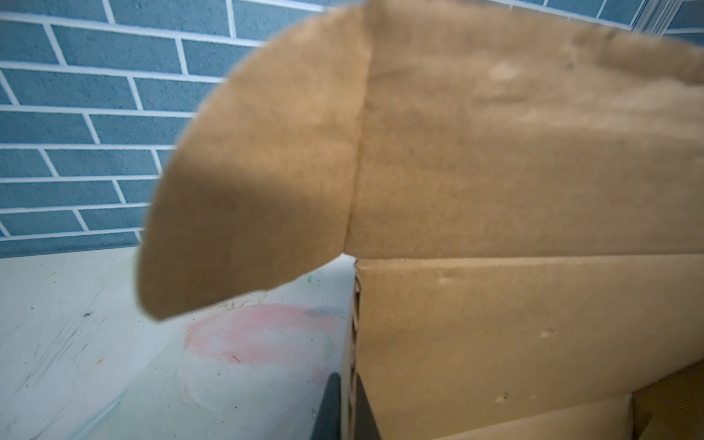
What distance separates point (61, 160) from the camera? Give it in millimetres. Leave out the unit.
331

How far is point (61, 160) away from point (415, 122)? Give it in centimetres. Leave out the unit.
48.7

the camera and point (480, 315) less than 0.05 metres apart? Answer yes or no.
No.

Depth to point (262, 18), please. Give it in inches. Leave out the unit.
12.2

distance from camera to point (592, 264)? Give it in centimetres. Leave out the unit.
9.5

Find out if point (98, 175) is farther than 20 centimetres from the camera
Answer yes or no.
Yes.

